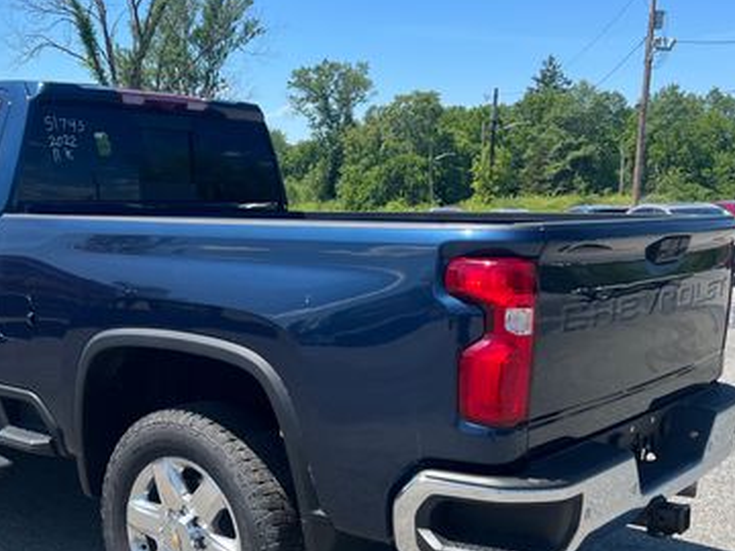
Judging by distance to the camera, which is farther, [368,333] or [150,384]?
[150,384]

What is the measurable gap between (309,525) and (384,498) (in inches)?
12.8

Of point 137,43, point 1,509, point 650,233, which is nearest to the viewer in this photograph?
point 650,233

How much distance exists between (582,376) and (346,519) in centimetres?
83

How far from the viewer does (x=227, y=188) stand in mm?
5010

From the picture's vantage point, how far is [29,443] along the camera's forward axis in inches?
144

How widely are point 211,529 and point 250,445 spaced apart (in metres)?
0.35

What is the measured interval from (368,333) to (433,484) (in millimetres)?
459

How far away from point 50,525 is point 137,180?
1756 millimetres

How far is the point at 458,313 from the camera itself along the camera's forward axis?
262cm

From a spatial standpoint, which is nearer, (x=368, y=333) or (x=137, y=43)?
(x=368, y=333)

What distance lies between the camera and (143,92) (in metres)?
4.62

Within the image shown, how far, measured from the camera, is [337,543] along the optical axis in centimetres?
300

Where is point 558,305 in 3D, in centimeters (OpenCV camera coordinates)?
(53, 9, 278)

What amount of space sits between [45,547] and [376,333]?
2385mm

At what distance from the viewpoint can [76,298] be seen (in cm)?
343

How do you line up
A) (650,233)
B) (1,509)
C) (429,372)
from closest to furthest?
(429,372), (650,233), (1,509)

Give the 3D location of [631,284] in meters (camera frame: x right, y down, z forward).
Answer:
(0.84, 0.03, 3.18)

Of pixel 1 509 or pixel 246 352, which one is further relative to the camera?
pixel 1 509

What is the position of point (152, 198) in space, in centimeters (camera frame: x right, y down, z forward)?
(-104, -37, 454)

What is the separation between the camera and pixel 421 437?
8.82 ft

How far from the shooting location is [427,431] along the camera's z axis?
8.78 ft

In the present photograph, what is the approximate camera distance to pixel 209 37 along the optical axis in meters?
44.2
